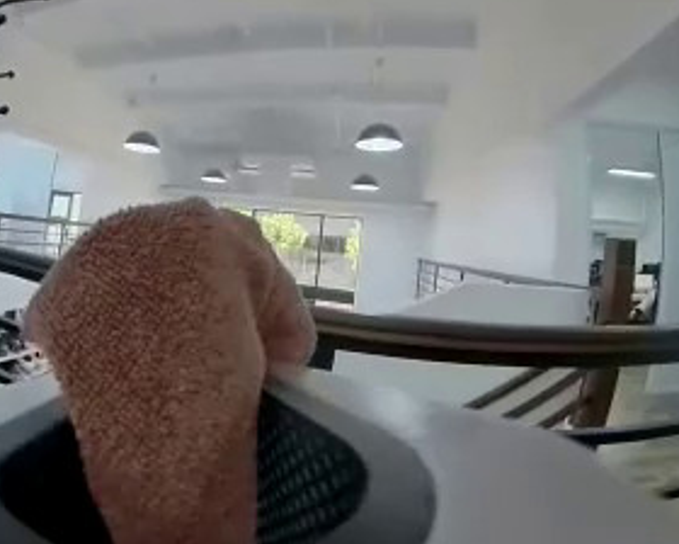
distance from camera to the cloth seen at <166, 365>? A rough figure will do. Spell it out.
seven centimetres
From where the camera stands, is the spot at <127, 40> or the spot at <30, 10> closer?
the spot at <30, 10>
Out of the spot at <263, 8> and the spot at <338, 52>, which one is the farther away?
the spot at <338, 52>
